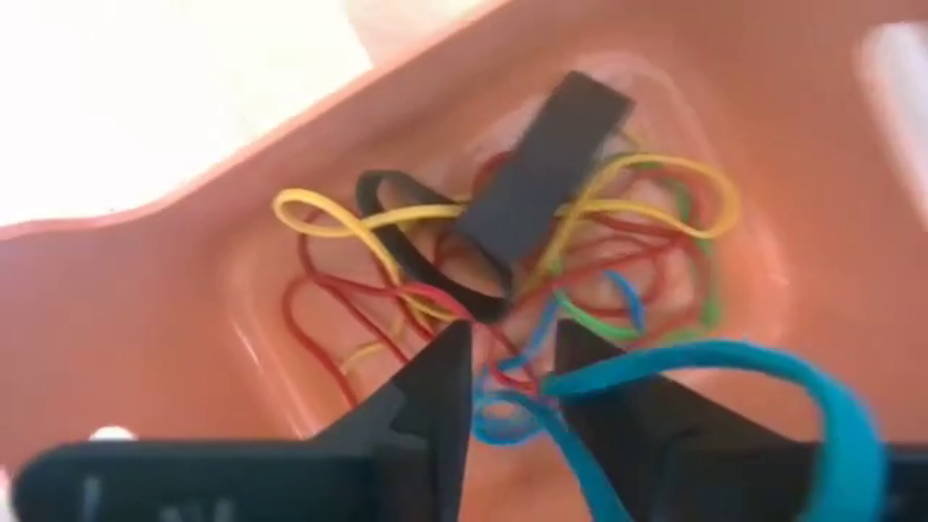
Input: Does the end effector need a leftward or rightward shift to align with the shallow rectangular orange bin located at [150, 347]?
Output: left
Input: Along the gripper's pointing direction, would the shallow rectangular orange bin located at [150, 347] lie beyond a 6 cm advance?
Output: no
